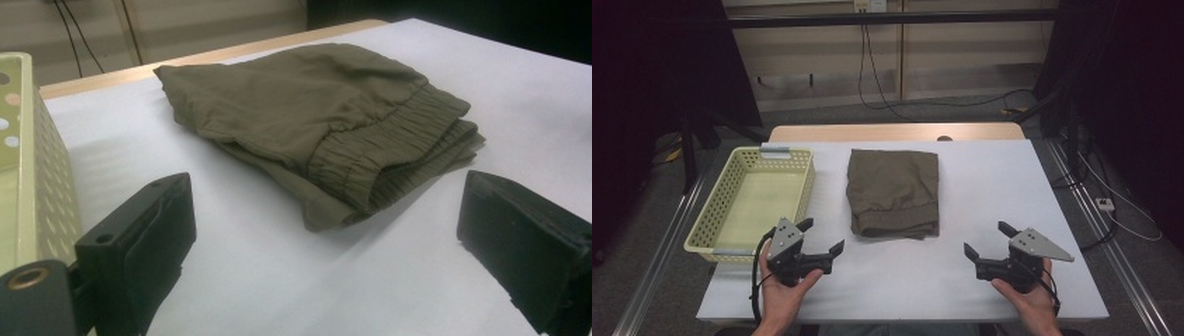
the surface at (492, 153) camera range (cm) = 28.0
the surface at (497, 300) → the surface at (492, 153) length (cm) = 15.1
depth diff the surface at (80, 103) - the surface at (497, 300) (cm) = 15.3
how much farther the surface at (71, 15) is than the surface at (385, 291) (cm) = 92.5
